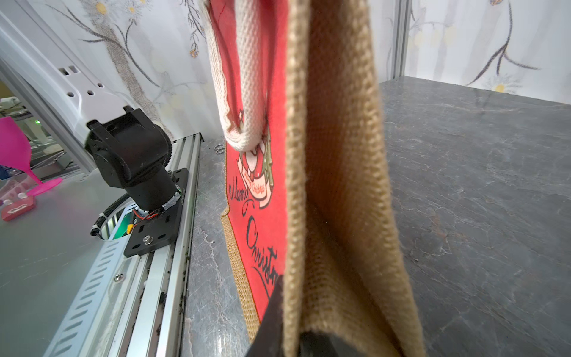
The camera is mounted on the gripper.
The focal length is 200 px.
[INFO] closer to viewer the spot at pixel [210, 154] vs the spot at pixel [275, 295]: The spot at pixel [275, 295].
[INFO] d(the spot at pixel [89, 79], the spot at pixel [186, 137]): 385 millimeters.
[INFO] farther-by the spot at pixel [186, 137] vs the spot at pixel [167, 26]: 136 millimeters.
